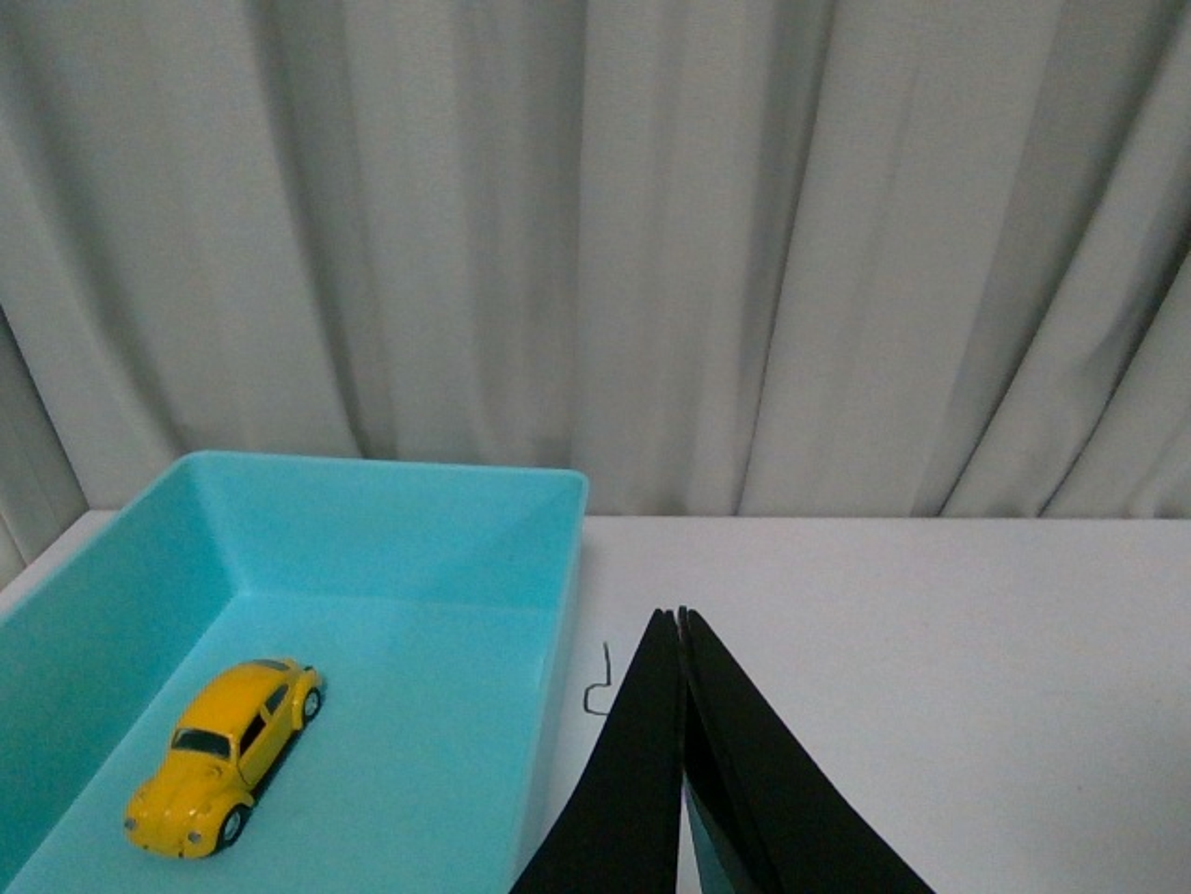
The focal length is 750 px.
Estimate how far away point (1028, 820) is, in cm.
35.5
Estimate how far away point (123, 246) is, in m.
0.443
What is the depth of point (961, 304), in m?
0.457
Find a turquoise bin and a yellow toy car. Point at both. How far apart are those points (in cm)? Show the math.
Turquoise bin: pixel (473, 585), depth ~ 46.2 cm
Yellow toy car: pixel (233, 731), depth ~ 33.9 cm
Gap in the image plane ~ 10.2 cm
Depth gap = 46.2 - 33.9 = 12.3 cm
Total distance = sqrt(gap in the image plane**2 + depth gap**2) = sqrt(10.2**2 + 12.3**2) = 16.0 cm
